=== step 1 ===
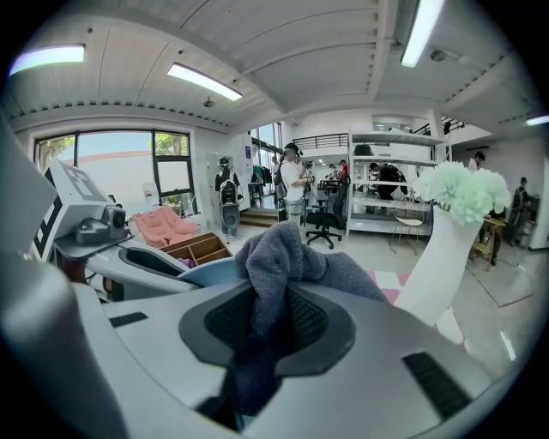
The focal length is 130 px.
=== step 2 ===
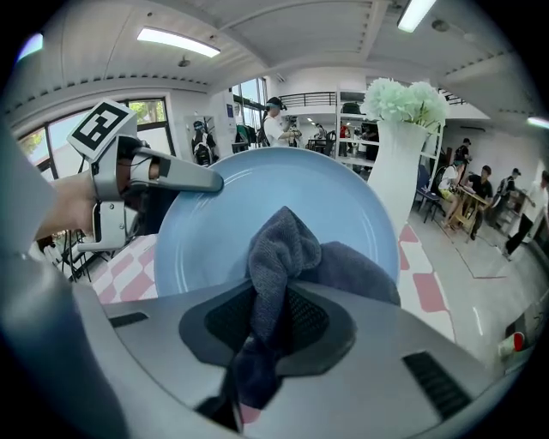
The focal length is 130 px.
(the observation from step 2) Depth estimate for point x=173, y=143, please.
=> The camera is 2.43 m from point x=173, y=143.
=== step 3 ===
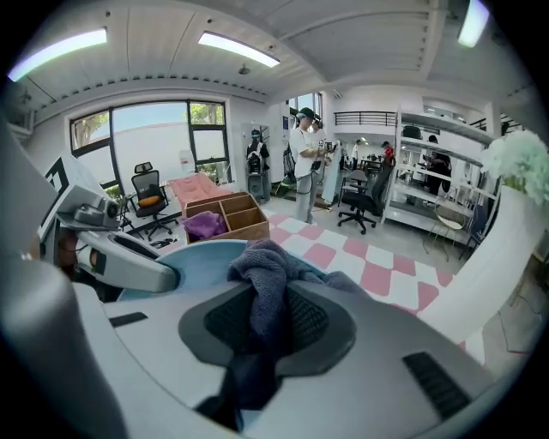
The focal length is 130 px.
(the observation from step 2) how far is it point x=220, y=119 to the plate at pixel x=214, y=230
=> Best guess: 4.51 m.
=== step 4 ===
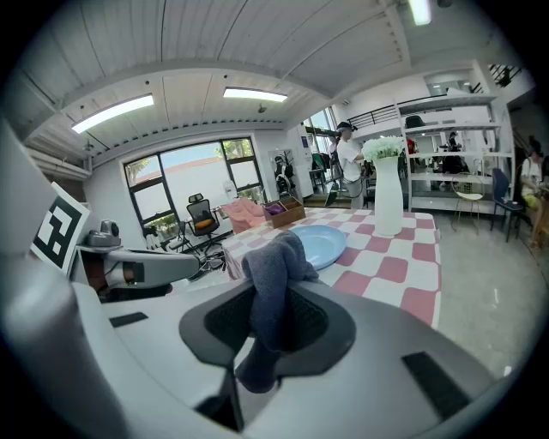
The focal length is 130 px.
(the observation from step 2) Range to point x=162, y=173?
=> Depth: 0.10 m.
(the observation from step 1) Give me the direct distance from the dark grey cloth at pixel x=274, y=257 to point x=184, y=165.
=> That's roughly 3.77 m.
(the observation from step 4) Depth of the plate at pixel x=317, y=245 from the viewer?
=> Estimated at 0.41 m.
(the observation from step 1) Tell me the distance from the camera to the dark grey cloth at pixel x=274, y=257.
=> It's 0.09 m away.
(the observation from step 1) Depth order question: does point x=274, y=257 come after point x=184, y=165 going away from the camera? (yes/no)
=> no
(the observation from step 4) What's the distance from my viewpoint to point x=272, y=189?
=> Close to 3.78 m.
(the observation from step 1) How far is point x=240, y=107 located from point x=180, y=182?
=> My estimate is 2.36 m.
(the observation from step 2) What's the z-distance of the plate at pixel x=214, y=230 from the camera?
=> Maybe 0.14 m.
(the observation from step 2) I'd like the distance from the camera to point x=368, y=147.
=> 2.28 m.
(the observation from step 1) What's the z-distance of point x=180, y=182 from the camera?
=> Roughly 2.80 m from the viewpoint.
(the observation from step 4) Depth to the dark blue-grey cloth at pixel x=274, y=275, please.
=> Depth: 0.09 m.
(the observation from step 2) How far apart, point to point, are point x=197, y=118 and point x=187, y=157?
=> About 0.91 m.
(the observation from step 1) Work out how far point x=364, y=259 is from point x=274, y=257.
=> That's roughly 1.97 m.
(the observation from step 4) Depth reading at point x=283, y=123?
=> Depth: 3.86 m.
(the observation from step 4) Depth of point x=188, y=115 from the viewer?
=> The camera is 2.06 m from point x=188, y=115.
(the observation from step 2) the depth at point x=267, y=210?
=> The depth is 0.17 m.
